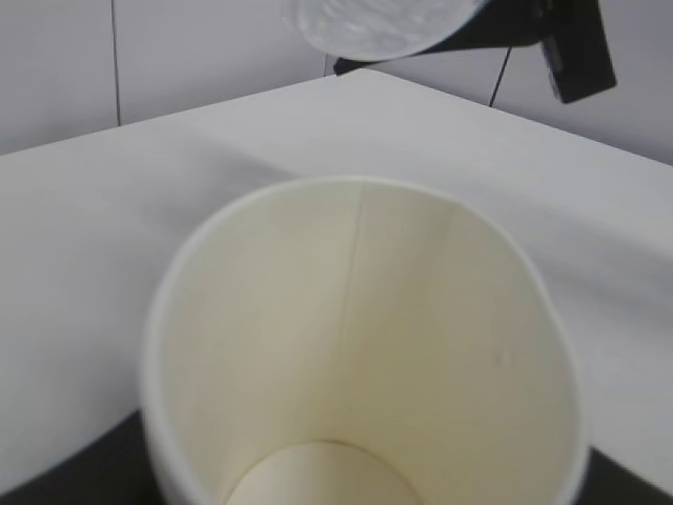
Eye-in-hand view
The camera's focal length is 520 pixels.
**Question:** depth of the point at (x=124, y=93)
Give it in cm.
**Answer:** Estimated at 41 centimetres.

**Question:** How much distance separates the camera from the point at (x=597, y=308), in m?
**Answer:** Estimated at 0.30 metres.

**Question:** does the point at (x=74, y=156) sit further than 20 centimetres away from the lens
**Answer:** Yes

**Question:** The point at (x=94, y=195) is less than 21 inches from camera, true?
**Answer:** Yes

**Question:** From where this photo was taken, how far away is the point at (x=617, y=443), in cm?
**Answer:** Estimated at 22 centimetres.

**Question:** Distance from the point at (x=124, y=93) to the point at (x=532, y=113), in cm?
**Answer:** Estimated: 43 centimetres.

